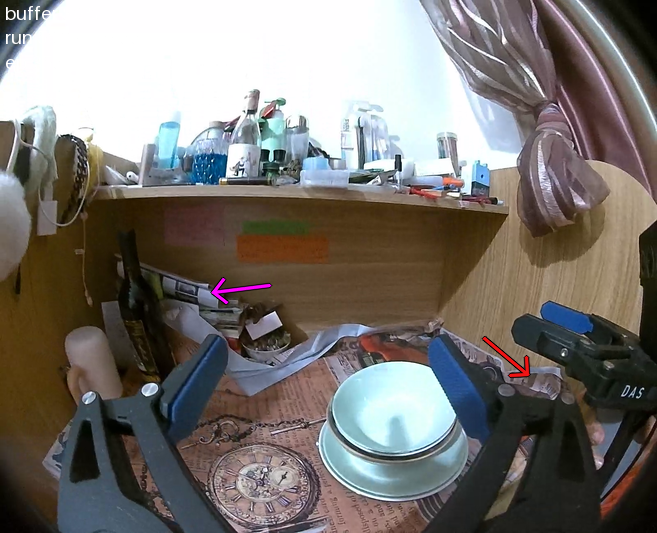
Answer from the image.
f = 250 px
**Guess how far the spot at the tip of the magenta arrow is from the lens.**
I'd estimate 395 millimeters.

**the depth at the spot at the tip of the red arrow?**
Looks like 302 millimeters.

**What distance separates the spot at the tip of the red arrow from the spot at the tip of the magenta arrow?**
~563 millimeters

